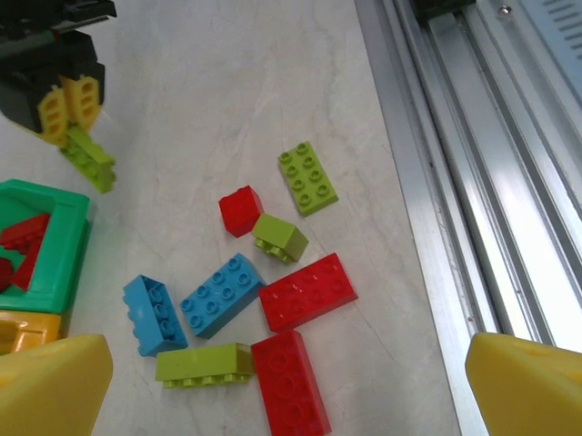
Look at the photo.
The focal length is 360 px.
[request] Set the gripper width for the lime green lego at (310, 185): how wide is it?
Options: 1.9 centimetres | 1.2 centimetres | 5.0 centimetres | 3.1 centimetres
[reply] 3.1 centimetres
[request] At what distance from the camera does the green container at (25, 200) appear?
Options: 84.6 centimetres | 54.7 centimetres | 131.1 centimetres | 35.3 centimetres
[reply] 35.3 centimetres
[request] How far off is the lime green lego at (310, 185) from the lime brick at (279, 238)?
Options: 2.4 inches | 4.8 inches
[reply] 2.4 inches
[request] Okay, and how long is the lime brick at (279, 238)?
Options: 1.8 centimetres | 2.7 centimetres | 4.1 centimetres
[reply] 4.1 centimetres
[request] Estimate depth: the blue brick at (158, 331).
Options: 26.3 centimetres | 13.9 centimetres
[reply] 26.3 centimetres
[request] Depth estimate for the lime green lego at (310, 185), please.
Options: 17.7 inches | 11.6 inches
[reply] 11.6 inches
